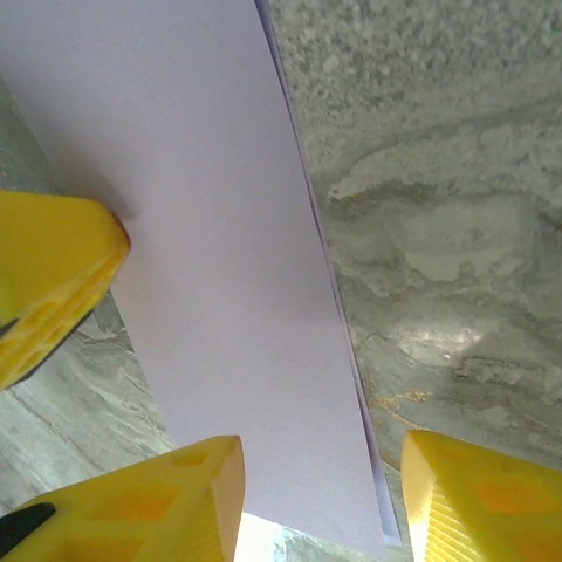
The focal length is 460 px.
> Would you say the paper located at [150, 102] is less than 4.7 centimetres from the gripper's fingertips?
no
